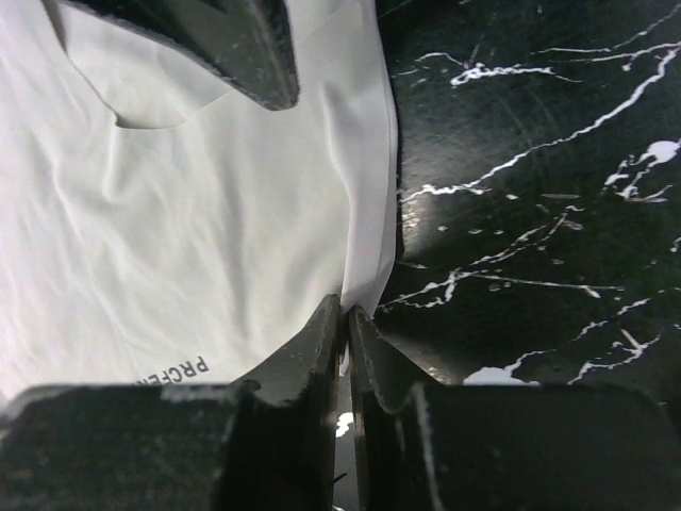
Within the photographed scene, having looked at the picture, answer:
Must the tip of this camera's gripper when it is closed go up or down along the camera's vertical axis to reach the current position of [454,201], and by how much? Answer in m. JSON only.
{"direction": "up", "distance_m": 0.038}

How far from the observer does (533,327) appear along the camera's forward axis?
0.439 ft

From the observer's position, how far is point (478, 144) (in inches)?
5.02

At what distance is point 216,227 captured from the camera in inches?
6.59

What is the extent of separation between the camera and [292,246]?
0.158 meters

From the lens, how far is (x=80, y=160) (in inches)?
7.23

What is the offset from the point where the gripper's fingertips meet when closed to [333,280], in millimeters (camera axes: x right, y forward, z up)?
(-2, 5, 12)

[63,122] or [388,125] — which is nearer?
[388,125]

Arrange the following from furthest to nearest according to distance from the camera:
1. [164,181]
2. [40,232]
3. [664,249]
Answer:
[40,232] → [164,181] → [664,249]

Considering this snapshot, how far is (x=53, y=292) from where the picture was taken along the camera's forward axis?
210 mm

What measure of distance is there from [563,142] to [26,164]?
0.749 ft

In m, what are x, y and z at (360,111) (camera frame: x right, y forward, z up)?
(0.005, 0.137, 0.049)

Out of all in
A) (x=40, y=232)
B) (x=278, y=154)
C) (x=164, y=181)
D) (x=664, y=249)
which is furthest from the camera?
(x=40, y=232)

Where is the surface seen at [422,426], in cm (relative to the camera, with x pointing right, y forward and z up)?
(0.8, 4.1, -1.6)

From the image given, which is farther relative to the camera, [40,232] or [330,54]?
[40,232]

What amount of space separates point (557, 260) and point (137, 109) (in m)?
0.166

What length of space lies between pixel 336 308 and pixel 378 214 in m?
0.034

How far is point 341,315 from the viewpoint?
0.148 metres

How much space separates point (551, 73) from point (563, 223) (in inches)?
1.68

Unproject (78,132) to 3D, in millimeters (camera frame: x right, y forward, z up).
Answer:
(-117, 181, 56)

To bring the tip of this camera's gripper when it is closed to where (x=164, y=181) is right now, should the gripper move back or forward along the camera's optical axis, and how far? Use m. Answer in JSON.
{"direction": "forward", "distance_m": 0.022}

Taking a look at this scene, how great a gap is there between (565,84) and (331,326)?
0.095 meters

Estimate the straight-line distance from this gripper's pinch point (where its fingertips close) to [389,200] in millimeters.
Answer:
44

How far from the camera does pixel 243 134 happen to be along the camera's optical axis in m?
0.154

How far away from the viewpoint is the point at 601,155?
0.117 m

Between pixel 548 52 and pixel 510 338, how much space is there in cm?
8.7

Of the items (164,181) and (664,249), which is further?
(164,181)
